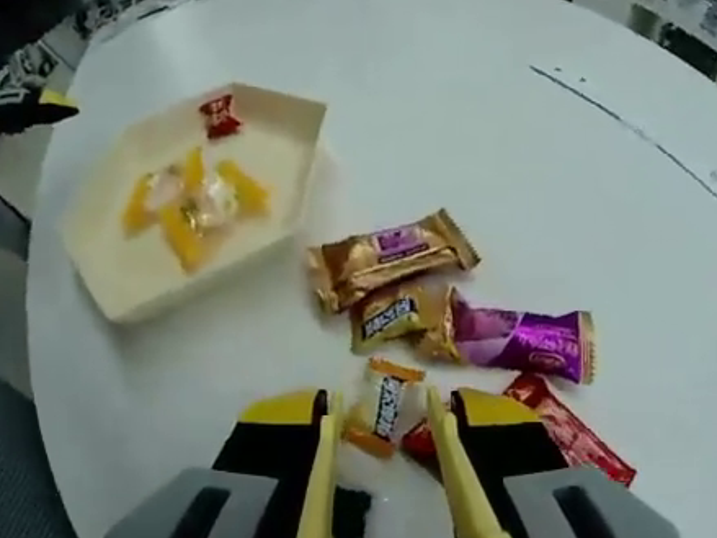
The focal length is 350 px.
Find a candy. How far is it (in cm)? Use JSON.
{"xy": [353, 265], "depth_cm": 16.6}
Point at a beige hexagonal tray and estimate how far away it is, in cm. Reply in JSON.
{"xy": [134, 277], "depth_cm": 17.5}
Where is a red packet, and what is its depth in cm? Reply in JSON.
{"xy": [219, 118], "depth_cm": 25.3}
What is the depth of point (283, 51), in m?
0.385
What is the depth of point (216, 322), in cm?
16.7
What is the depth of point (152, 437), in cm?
12.4
